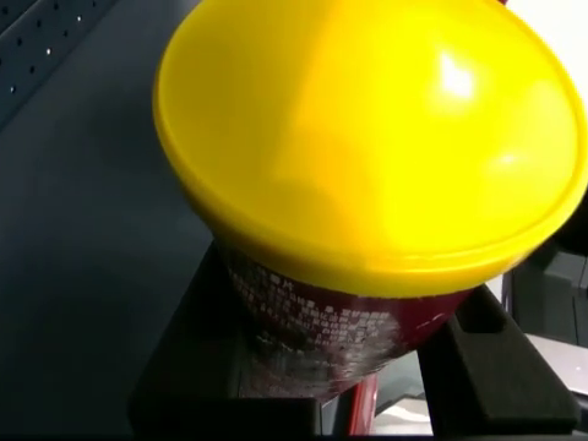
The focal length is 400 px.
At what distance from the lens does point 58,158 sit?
28.4 centimetres

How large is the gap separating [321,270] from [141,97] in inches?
12.60

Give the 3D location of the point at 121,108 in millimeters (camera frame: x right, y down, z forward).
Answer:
(-134, -87, 315)

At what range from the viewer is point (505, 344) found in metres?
0.077

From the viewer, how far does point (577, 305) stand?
430mm

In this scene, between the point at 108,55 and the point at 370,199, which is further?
the point at 108,55

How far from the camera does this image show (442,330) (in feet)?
0.270

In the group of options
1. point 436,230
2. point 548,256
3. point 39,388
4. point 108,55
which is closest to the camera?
point 436,230

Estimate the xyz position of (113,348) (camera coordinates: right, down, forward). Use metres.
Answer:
(-0.104, 0.074, 0.229)

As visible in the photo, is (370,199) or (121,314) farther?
(121,314)

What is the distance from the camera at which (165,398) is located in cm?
6.6

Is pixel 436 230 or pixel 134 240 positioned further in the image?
pixel 134 240

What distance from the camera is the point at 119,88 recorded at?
0.326 m

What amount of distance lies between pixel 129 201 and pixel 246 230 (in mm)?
248

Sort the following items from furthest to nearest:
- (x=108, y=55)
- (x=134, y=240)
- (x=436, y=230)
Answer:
(x=108, y=55) > (x=134, y=240) > (x=436, y=230)

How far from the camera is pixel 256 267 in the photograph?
5.8 cm

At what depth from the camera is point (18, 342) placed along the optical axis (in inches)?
8.74

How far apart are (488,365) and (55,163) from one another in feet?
0.978

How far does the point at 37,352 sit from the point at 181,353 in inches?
7.78

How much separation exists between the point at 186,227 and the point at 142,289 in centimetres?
4.9

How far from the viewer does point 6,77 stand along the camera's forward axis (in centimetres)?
29.1

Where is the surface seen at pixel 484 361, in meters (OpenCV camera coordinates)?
(0.035, 0.026, 0.074)

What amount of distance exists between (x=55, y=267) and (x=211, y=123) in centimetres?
23.8
